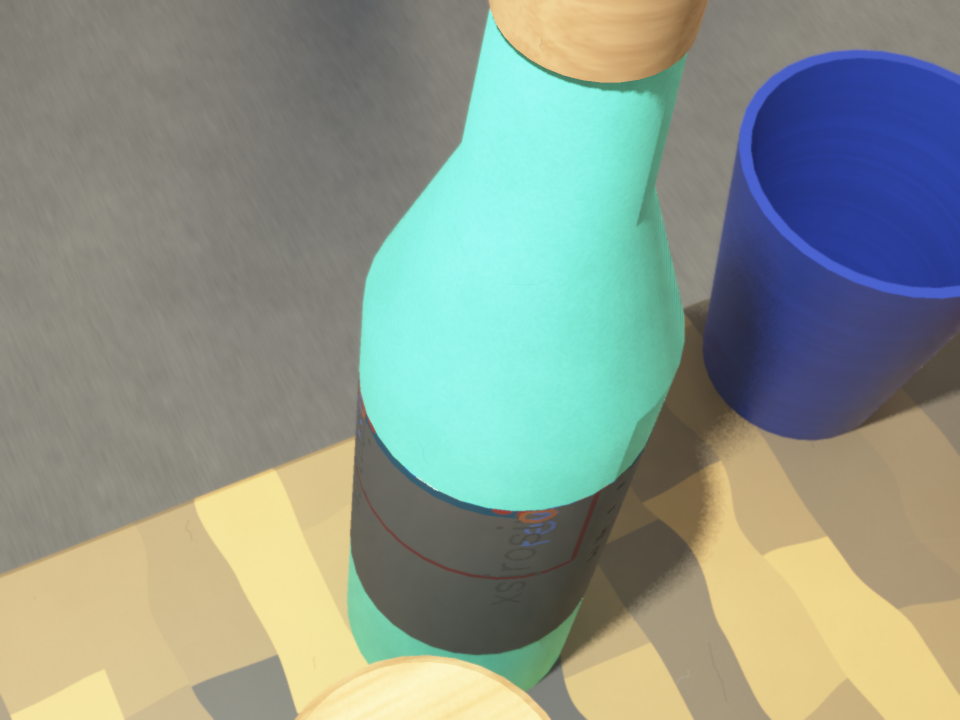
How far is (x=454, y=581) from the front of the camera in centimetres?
29.5

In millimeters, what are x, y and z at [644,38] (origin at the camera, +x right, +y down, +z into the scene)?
(21, -42, 184)

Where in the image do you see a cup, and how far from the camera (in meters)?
(860, 207), 0.413 meters

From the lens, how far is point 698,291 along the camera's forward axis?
1.266 metres

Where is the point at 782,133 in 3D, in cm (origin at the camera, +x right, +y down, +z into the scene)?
(8.3, -6.2, 38.6)

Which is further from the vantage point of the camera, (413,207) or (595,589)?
(595,589)

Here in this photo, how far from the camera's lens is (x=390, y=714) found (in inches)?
9.89

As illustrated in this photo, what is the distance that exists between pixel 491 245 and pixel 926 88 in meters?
0.202

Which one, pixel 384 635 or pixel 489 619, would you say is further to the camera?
pixel 384 635

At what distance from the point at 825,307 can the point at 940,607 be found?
10.1cm

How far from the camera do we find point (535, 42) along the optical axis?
188 millimetres

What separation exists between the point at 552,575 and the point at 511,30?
0.140m

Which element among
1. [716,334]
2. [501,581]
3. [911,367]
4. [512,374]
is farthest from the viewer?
[716,334]

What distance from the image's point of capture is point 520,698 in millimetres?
255

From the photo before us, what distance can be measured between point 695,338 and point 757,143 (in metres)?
0.076

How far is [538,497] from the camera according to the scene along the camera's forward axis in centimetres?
26.1

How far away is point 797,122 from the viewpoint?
1.268 ft

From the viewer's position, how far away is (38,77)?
1.323 meters
